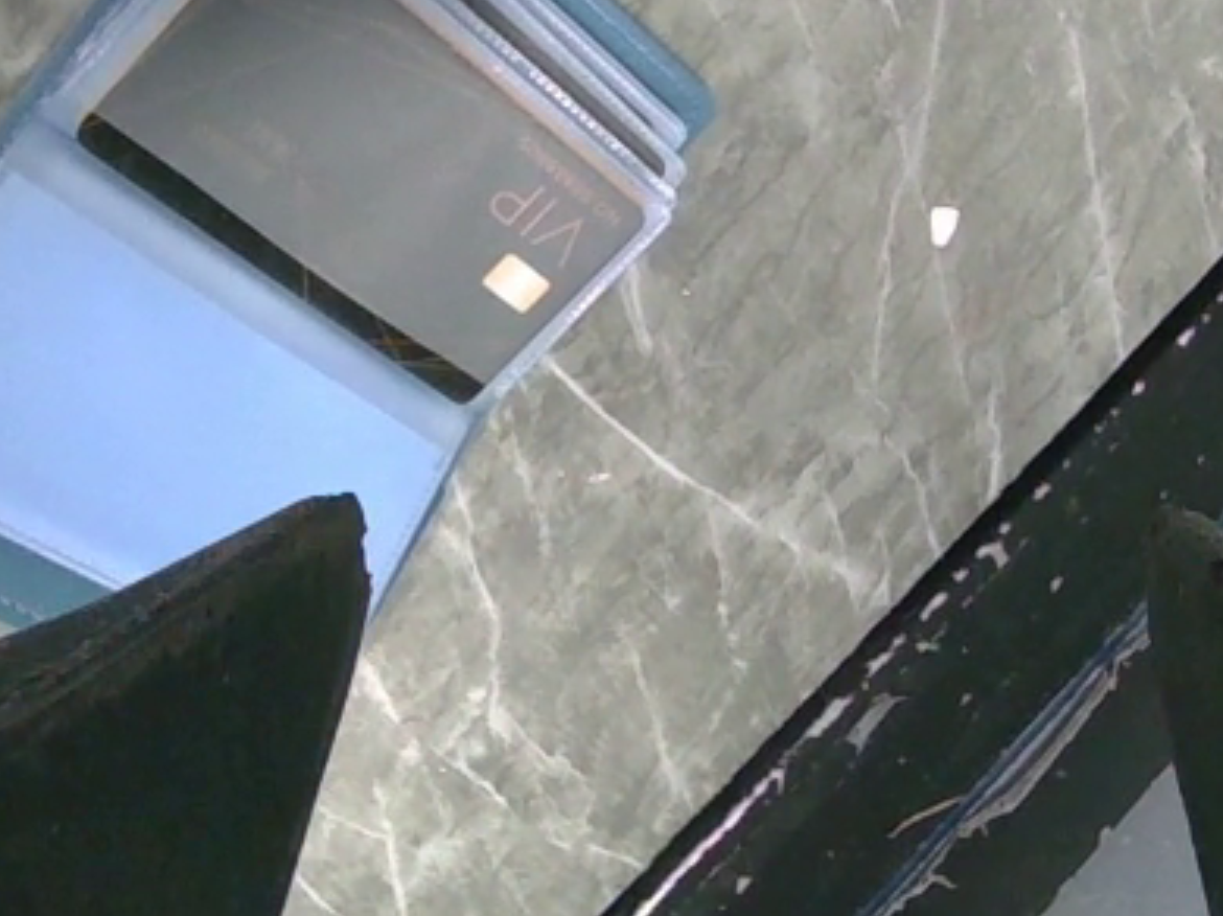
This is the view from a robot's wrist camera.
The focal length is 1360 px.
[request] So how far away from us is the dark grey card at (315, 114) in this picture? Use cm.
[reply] 23.4 cm
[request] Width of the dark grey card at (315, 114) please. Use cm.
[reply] 5.3 cm
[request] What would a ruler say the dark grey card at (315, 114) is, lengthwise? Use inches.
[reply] 3.3 in
